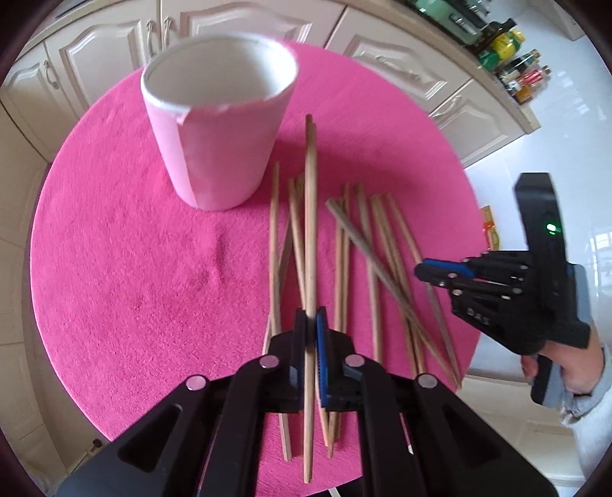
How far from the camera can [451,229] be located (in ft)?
0.853

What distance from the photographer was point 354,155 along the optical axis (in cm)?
23.2

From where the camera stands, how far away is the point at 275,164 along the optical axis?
198 mm

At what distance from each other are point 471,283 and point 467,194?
0.229 metres

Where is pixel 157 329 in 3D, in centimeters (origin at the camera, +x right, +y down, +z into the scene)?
(-11.4, 5.5, 14.5)

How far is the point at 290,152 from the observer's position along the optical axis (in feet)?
0.685

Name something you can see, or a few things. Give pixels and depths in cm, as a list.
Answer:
- round tabletop (134,268): 14.8 cm
- loose chopsticks (367,245): 20.9 cm
- pale pink cup (218,126): 8.9 cm
- light chopstick (311,199): 13.3 cm

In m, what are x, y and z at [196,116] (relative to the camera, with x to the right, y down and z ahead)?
(-0.047, -0.059, 0.079)

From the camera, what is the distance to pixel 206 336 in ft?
0.513

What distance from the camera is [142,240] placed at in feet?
0.504

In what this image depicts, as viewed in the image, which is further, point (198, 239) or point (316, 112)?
point (316, 112)

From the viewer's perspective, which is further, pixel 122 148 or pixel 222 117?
pixel 122 148

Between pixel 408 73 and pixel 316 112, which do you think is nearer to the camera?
pixel 316 112

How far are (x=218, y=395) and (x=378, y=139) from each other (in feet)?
0.941

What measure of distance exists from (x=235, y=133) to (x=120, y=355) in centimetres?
18.0

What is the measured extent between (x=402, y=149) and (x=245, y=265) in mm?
235

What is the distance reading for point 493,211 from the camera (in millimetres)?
756

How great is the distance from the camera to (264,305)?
0.573ft
